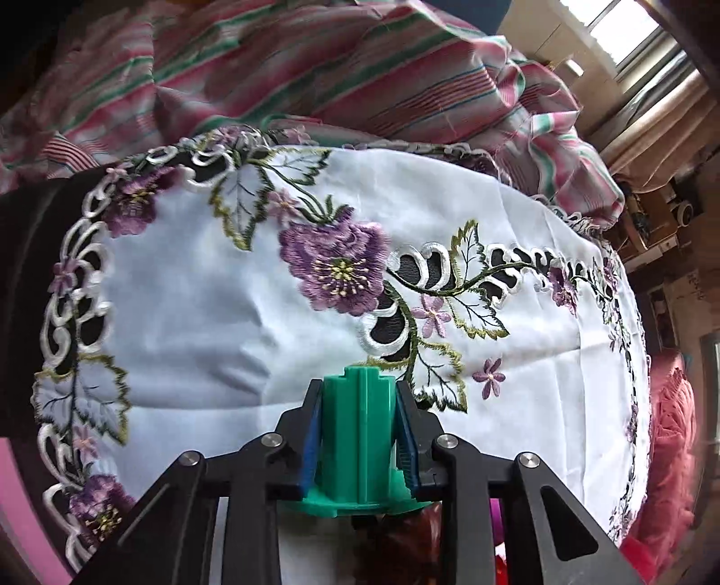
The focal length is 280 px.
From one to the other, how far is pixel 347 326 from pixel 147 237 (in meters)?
0.124

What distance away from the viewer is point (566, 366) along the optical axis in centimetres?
19.8

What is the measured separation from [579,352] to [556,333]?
0.049 meters

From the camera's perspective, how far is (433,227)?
0.180m

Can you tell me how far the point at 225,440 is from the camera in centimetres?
10.6

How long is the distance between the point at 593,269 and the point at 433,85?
307 mm

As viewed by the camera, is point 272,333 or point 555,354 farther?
point 555,354

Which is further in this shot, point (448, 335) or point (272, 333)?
point (448, 335)

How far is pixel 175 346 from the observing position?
0.360ft

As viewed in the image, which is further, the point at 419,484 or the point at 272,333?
the point at 272,333

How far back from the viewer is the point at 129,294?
0.106 m

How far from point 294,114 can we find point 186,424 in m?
0.312

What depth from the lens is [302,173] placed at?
15.6 cm

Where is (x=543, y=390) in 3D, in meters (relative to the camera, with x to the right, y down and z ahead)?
(0.150, 0.061, 0.181)

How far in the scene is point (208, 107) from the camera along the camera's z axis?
21.7 cm

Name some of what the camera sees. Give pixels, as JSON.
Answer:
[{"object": "striped pink-green cloth", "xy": [315, 77]}]

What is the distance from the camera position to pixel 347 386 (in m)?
0.098

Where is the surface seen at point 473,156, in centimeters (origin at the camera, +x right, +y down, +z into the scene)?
(11.4, -15.5, 22.2)
